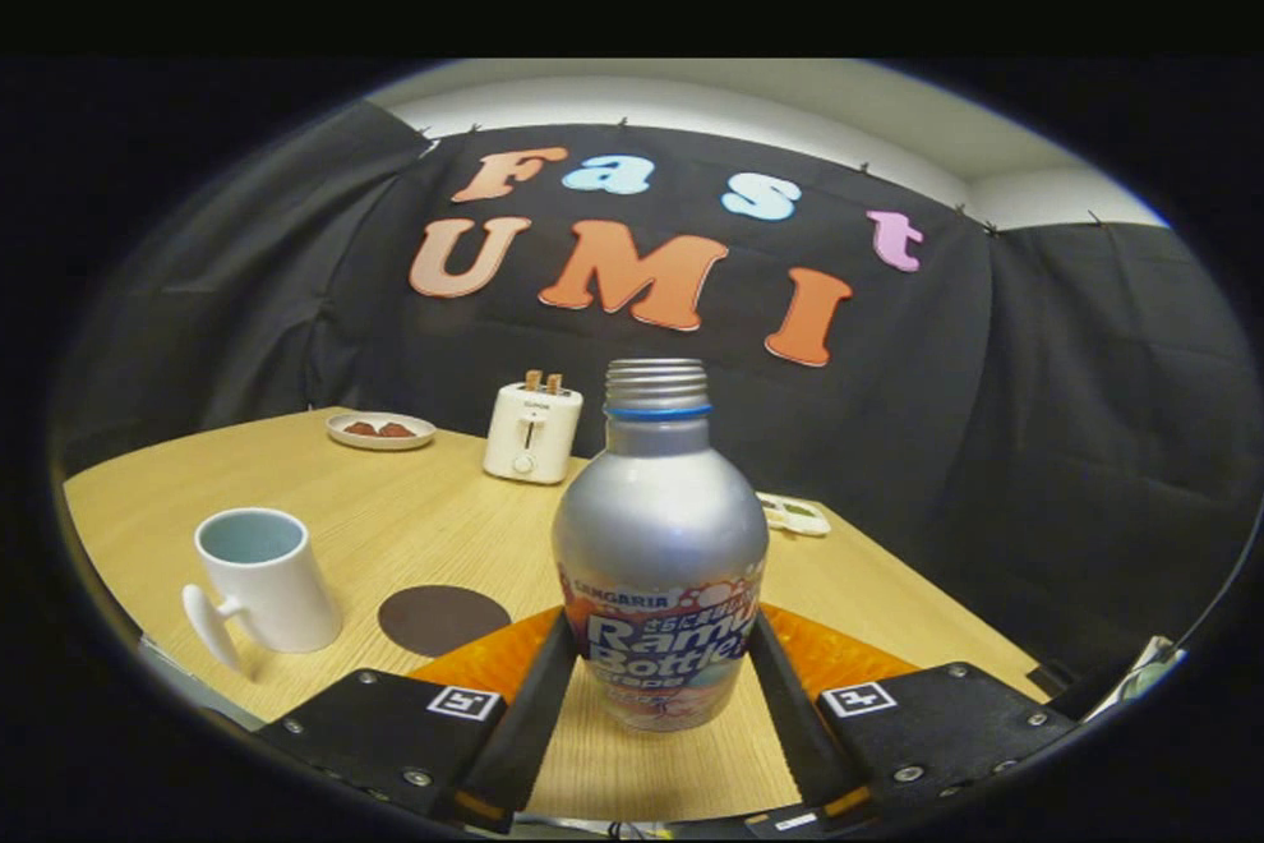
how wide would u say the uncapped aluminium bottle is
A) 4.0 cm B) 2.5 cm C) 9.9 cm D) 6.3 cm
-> D
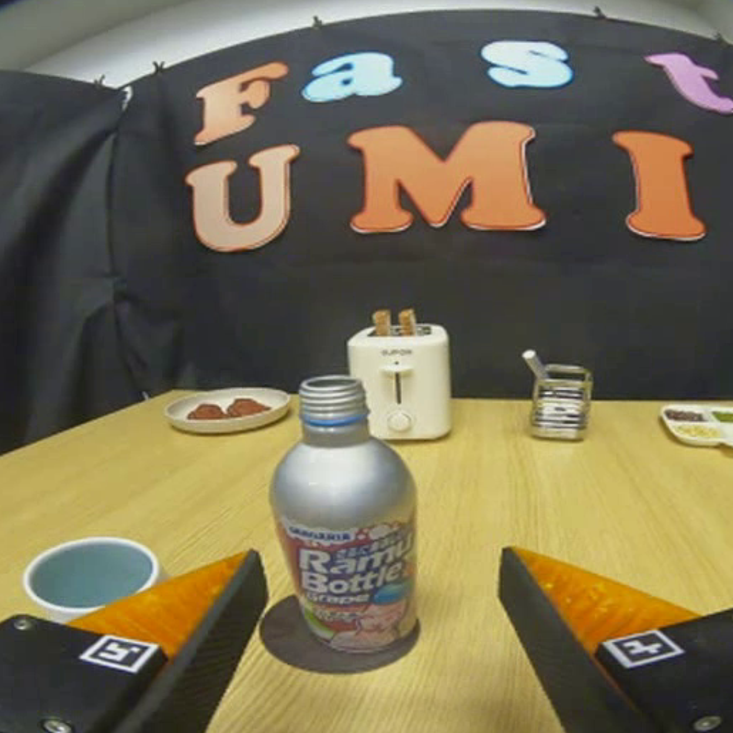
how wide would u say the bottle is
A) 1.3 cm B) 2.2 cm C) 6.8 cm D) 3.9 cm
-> C
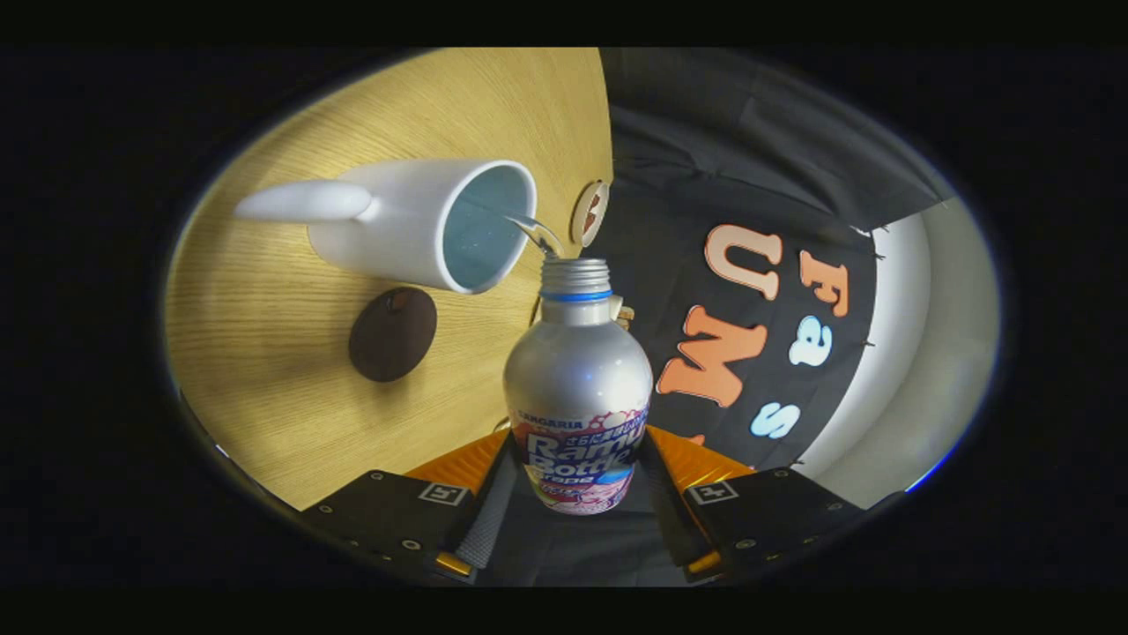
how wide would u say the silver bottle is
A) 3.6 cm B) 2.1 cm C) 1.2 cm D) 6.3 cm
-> D
